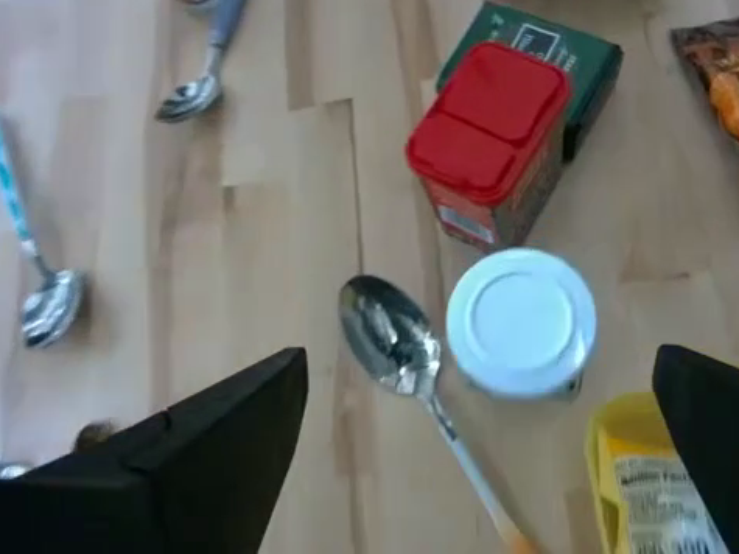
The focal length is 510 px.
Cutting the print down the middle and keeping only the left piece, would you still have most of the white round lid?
no
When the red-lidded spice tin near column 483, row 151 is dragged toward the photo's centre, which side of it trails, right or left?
right
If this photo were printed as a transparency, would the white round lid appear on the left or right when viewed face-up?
right
